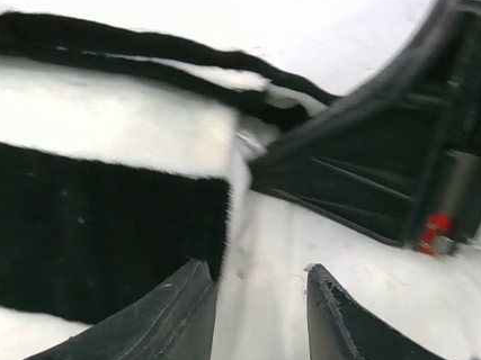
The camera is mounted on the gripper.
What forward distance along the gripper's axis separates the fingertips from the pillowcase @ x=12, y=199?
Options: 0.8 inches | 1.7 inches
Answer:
1.7 inches
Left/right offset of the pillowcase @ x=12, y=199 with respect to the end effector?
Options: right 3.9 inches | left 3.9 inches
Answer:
left 3.9 inches
